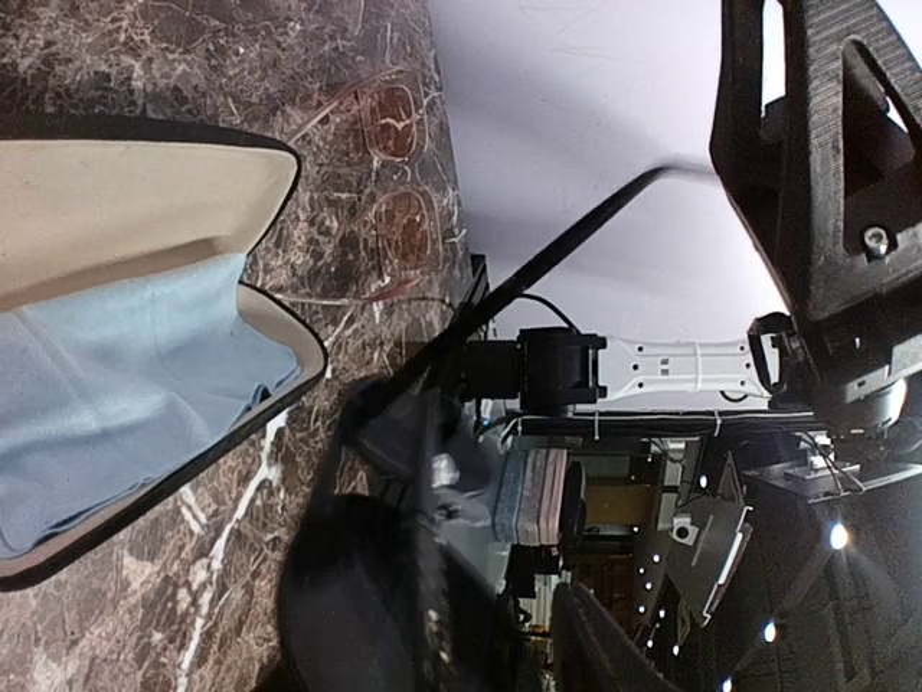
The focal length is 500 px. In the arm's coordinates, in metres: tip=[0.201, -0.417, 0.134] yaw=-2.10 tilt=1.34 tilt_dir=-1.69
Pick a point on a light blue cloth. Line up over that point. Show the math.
Light blue cloth: at (126, 375)
Where the gripper would land: (91, 521)
Error right in the image ≈ -0.001 m
Error up in the image ≈ 0.048 m
Image right, in the arm's axes = (cos(yaw), sin(yaw)) = (cos(-2.10), sin(-2.10)) = (-0.505, -0.863)
Image up, in the arm's axes = (-sin(yaw), cos(yaw)) = (0.863, -0.505)
Move = error right × image right + error up × image up = -0.001 × (-0.505, -0.863) + 0.048 × (0.863, -0.505) = (0.042, -0.023) m
Target = tip + move = (0.201, -0.417) + (0.042, -0.023) = (0.243, -0.440) m
Distance to move = √(0.042² + (-0.023)²) = 0.048 m
Already lined up (within 0.02 m)? 0.048 ≥ 0.02, so no
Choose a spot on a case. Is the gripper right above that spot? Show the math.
Case: at (107, 198)
Where the gripper would land: (91, 521)
Error right in the image ≈ -0.008 m (measured in the arm's xy plane; from this camera angle, the point appears right of the landing spot)
Error up in the image ≈ 0.096 m
Image right, in the arm's axes = (cos(yaw), sin(yaw)) = (cos(-2.10), sin(-2.10)) = (-0.505, -0.863)
Image up, in the arm's axes = (-sin(yaw), cos(yaw)) = (0.863, -0.505)
Move = error right × image right + error up × image up = -0.008 × (-0.505, -0.863) + 0.096 × (0.863, -0.505) = (0.087, -0.042) m
Target = tip + move = (0.201, -0.417) + (0.087, -0.042) = (0.288, -0.459) m
Distance to move = √(0.087² + (-0.042)²) = 0.097 m
Lined up (within 0.02 m)? 0.097 ≥ 0.02, so no
